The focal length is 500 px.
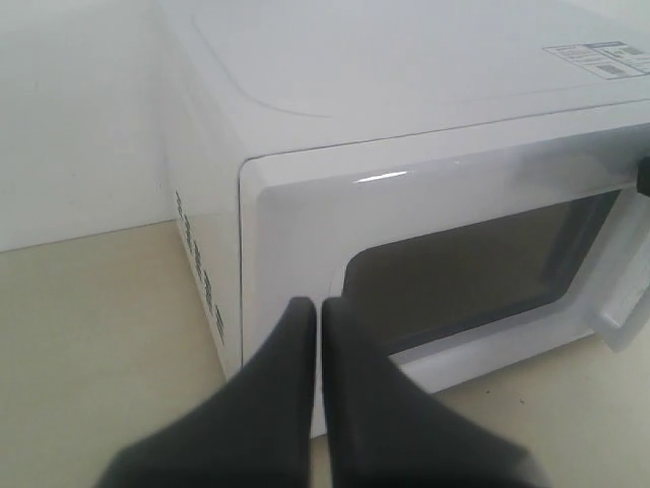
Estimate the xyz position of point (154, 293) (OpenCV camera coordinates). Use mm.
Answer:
(-180, 77, 536)

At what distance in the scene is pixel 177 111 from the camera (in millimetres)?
412

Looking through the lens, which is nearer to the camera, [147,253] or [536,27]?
[536,27]

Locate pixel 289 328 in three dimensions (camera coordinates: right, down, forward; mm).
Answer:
(-6, 21, 97)

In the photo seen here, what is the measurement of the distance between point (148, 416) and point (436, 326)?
0.822ft

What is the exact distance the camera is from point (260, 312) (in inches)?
10.89

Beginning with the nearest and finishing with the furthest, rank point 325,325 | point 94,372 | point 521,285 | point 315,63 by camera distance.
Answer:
point 325,325, point 315,63, point 521,285, point 94,372

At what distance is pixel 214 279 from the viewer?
38.1cm

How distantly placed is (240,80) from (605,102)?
22.5 centimetres

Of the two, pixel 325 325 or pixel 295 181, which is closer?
pixel 325 325

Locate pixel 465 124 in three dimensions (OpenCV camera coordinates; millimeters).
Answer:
(79, -53, 277)

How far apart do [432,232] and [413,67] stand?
0.410 feet

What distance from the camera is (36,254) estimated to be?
0.574m

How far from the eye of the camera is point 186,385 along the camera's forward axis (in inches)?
17.67

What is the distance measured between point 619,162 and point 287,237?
202mm

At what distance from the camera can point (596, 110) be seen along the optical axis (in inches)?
11.89

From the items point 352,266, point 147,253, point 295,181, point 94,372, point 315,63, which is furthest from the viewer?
point 147,253

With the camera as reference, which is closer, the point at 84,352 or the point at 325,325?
the point at 325,325

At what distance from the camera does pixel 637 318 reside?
1.414 ft

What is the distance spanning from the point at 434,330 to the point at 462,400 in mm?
114

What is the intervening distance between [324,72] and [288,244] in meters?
0.131

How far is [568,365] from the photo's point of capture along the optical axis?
0.492 metres

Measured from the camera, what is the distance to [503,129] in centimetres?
27.6
